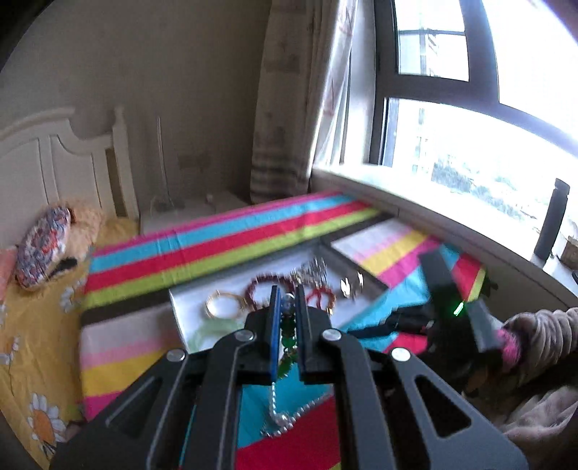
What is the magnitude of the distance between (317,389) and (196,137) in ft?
3.868

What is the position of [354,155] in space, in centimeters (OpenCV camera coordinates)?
(33.1, -41.1, 102.5)

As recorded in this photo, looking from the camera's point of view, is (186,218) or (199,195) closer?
(186,218)

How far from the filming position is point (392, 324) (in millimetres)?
230

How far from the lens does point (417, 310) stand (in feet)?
0.751

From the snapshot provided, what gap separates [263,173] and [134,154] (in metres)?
0.669

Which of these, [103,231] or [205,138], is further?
[205,138]

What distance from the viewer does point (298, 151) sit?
885 millimetres

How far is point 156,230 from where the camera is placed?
2.670 feet

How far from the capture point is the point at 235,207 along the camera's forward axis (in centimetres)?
101.7

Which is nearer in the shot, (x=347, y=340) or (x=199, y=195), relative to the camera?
(x=347, y=340)

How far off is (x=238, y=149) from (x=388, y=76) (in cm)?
92.0

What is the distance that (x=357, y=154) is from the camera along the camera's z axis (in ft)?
3.402

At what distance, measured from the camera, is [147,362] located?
0.211m

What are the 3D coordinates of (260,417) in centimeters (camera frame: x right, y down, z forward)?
(-2.8, 18.7, 17.5)

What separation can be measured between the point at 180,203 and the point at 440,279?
116.8 centimetres

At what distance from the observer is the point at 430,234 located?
21.36 inches
